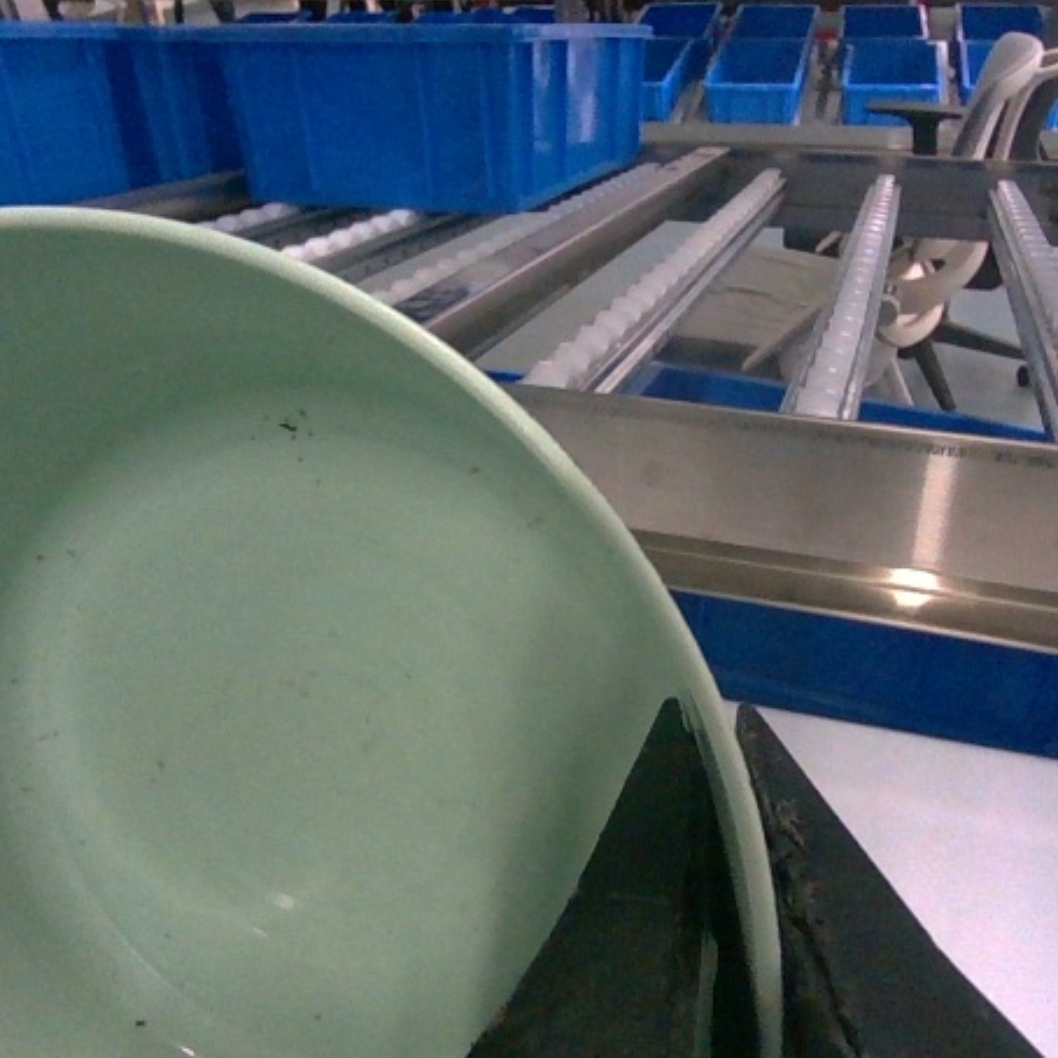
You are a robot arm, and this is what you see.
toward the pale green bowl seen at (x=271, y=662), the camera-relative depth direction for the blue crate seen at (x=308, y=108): closer
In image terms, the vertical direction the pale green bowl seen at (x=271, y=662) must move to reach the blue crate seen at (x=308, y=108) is up.
